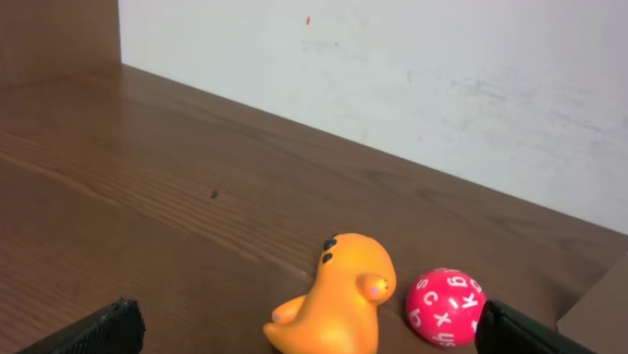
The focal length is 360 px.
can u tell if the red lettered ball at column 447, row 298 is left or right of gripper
I'd say right.
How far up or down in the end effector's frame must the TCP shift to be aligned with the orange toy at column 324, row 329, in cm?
The up/down offset of the orange toy at column 324, row 329 from the tool axis, in the tool frame, is 10.1 cm down.
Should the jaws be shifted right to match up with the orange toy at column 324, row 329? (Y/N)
Y
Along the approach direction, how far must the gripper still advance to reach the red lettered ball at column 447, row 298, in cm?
Roughly 14.6 cm ahead of the tips.
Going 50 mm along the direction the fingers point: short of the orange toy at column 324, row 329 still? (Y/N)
Y
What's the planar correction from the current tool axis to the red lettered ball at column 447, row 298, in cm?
The gripper should go 11.5 cm right and 12.7 cm down.
